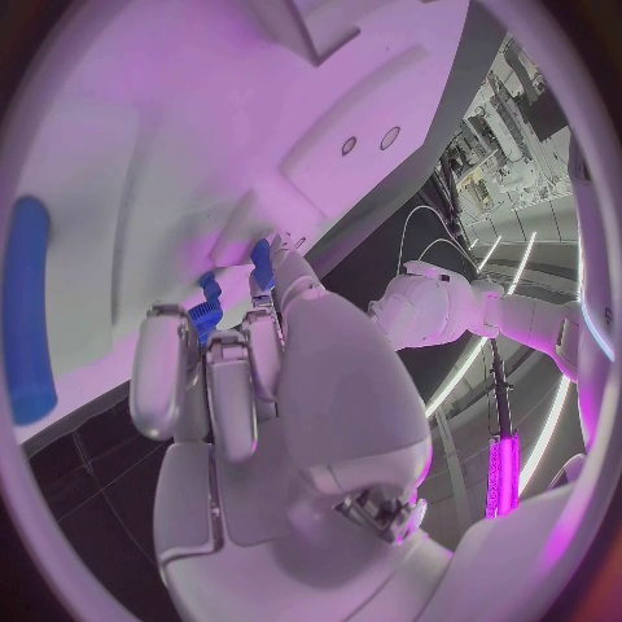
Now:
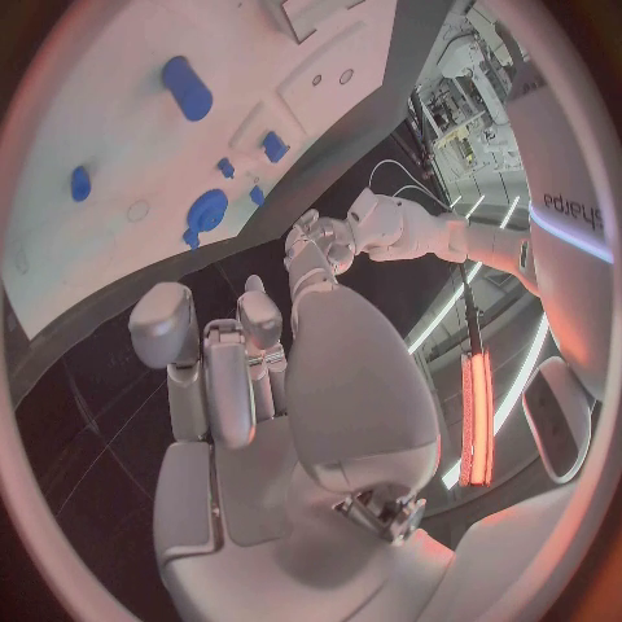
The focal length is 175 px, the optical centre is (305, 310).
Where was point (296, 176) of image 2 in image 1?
[313, 257]
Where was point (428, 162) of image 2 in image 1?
[456, 221]
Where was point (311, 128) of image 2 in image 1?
[333, 210]
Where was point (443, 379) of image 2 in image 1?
[464, 436]
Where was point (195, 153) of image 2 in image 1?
[150, 285]
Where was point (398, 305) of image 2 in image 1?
[419, 369]
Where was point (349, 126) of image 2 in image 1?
[377, 195]
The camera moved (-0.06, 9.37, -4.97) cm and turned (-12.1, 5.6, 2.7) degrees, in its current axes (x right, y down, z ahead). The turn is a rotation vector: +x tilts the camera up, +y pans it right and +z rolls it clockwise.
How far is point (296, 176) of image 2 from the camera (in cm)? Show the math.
Same point in image 1: (313, 257)
Lens distortion: too large to triangulate
Depth by eye ≈ 34.7 cm
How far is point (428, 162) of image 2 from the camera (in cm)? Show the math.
Same point in image 1: (456, 221)
Lens distortion: too large to triangulate
Depth by eye ≈ 49.6 cm
